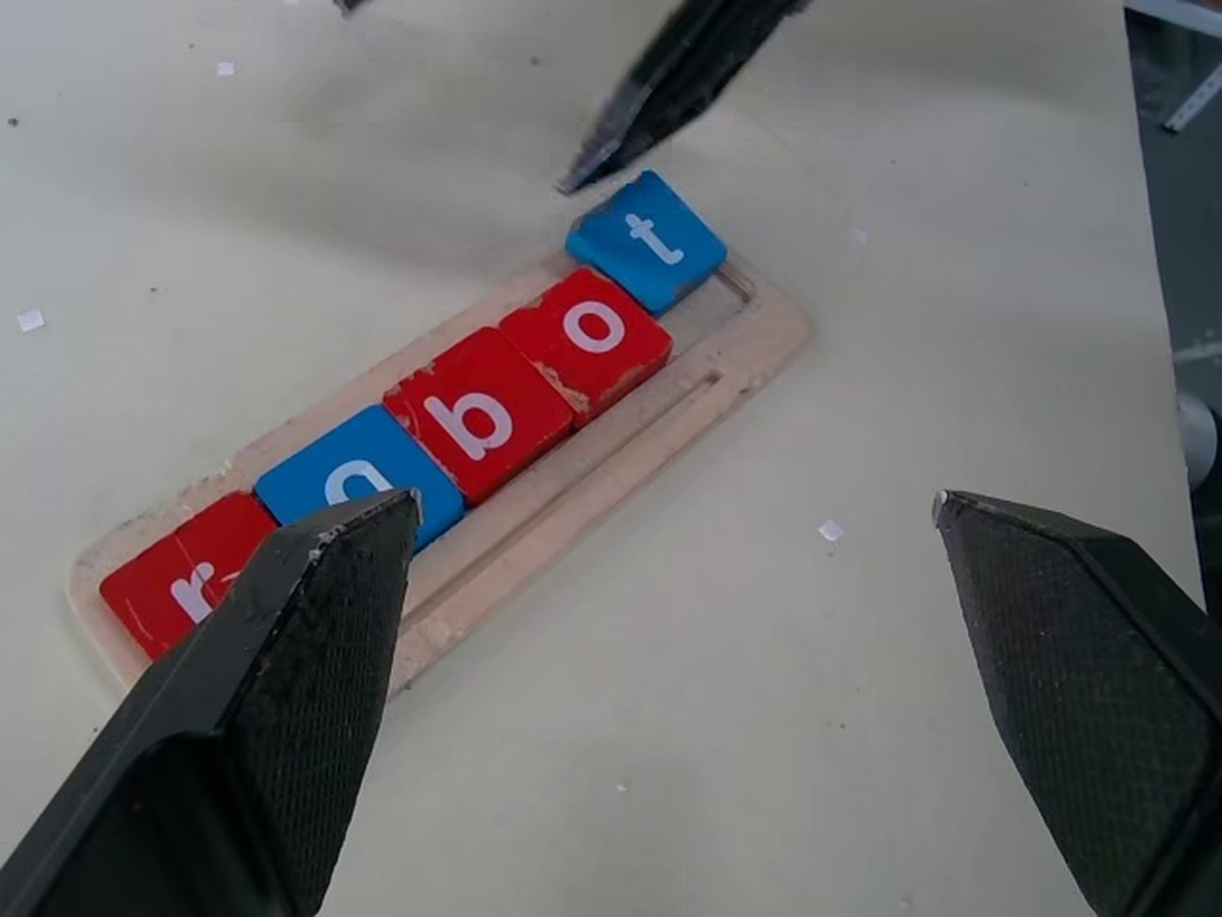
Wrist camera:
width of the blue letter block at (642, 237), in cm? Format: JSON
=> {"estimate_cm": 3.1}
